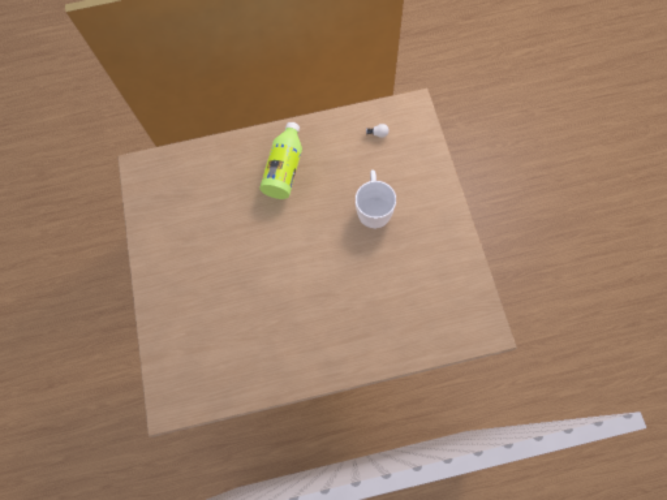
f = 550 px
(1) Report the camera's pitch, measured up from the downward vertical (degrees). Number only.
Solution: 20
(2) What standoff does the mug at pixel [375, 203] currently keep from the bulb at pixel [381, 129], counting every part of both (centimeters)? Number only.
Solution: 10
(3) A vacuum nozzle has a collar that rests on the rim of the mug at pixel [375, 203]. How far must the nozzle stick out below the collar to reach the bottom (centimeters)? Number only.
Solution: 7
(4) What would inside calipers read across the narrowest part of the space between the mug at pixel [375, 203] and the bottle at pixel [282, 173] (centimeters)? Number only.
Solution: 14
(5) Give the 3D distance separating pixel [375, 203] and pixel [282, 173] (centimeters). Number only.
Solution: 21
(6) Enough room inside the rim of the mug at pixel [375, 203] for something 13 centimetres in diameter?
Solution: No
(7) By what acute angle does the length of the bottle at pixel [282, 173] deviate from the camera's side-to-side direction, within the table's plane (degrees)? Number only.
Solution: 78
